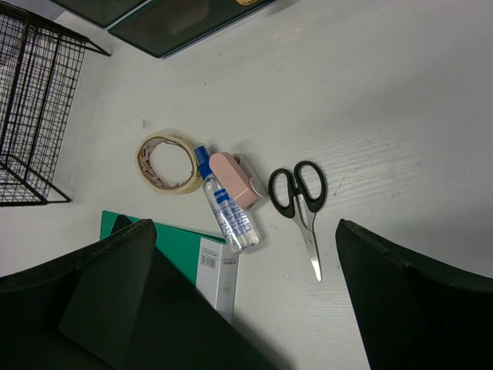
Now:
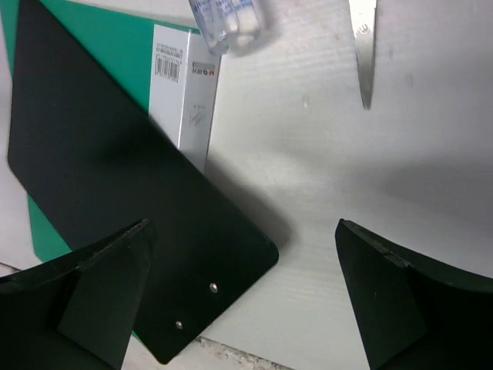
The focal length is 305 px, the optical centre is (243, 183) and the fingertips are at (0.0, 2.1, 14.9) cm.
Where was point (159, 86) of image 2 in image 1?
[203, 271]
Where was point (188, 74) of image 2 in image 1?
[221, 265]
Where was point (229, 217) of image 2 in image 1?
[250, 355]
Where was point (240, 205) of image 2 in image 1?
[257, 346]
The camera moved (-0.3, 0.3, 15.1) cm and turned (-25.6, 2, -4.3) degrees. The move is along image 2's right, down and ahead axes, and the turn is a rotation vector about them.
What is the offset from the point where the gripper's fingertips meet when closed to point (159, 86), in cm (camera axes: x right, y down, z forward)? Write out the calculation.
Same point in image 1: (203, 271)
Lens distortion: small
With the camera's turn undone = (203, 271) rotated by (25.6, -2, 4.3) degrees = (192, 129)
Disparity in y = 129 - 86 = 43 px
Pixels from centre = 129 - 183 = -54 px
Depth = (focal length * move down - pixels from centre * move ahead) / disparity = (305 * 0.3 - (-54) * 15.1) / 43 = (91.5 - (-815.4)) / 43 = 906.9 / 43 = 21.1 cm
Right of the camera = (x - centre x) * depth / focal length = (159 - 243) * 21.1 / 305 = -5.8 cm
Down from the camera = (y - centre y) * depth / focal length = (86 - 183) * 21.1 / 305 = -6.7 cm
Offset = (right, down, depth) - fingertips = (-5.8, -6.7, 21.1) - (0.0, 2.1, 14.9) = (-5.8, -8.8, 6.2) cm
Between the fingers? no
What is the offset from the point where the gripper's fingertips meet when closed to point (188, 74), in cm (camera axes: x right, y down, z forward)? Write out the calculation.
Same point in image 1: (221, 265)
Lens distortion: small
With the camera's turn undone = (221, 265) rotated by (25.6, -2, 4.3) degrees = (210, 124)
Disparity in y = 124 - 74 = 50 px
Pixels from centre = 124 - 183 = -59 px
Depth = (focal length * move down - pixels from centre * move ahead) / disparity = (305 * 0.3 - (-59) * 15.1) / 50 = (91.5 - (-890.9)) / 50 = 982.4 / 50 = 19.6 cm
Right of the camera = (x - centre x) * depth / focal length = (188 - 243) * 19.6 / 305 = -3.5 cm
Down from the camera = (y - centre y) * depth / focal length = (74 - 183) * 19.6 / 305 = -7.0 cm
Offset = (right, down, depth) - fingertips = (-3.5, -7.0, 19.6) - (0.0, 2.1, 14.9) = (-3.5, -9.1, 4.7) cm
Between the fingers? no
